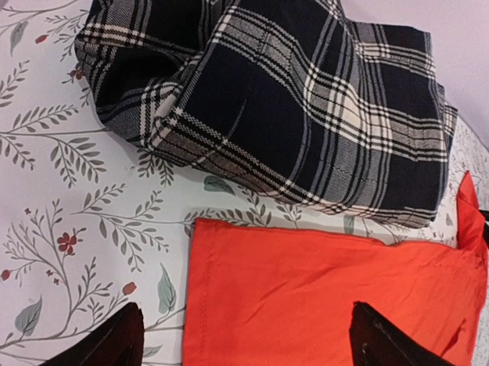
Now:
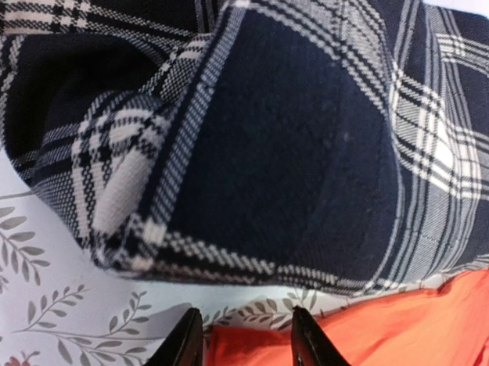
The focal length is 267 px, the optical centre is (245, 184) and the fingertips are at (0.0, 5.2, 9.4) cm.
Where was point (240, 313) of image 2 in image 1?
[217, 215]
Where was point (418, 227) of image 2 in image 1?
[331, 161]
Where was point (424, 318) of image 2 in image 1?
[372, 262]
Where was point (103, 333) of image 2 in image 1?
[131, 216]
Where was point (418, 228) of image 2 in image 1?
[331, 162]
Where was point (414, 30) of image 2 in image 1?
[330, 42]
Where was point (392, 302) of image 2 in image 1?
[336, 236]
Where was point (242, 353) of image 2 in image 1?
[214, 231]
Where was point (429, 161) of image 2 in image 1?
[337, 121]
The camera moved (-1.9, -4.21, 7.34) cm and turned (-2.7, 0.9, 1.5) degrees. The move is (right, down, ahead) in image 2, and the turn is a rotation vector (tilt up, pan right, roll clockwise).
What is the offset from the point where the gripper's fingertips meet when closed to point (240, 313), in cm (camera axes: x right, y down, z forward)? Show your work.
Same point in image 1: (217, 215)
Lens distortion: too large to triangulate
Depth by eye ≈ 10.4 cm
Right of the camera ≈ -0.2 cm
Down from the camera ≈ 5.5 cm
From the fingertips = (right, down, depth) - fingertips = (-0.2, 5.5, 10.4) - (0.0, 5.2, 9.4) = (-0.2, 0.3, 1.0) cm
Between the fingers? maybe
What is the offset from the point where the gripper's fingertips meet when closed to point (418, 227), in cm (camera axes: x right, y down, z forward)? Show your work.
Same point in image 1: (331, 161)
Lens distortion: too large to triangulate
Depth by eye ≈ 9.3 cm
Right of the camera ≈ 7.1 cm
Down from the camera ≈ 1.8 cm
From the fingertips = (right, down, depth) - fingertips = (7.1, 1.8, 9.3) - (0.0, 5.2, 9.4) = (7.1, -3.4, -0.1) cm
Between the fingers? no
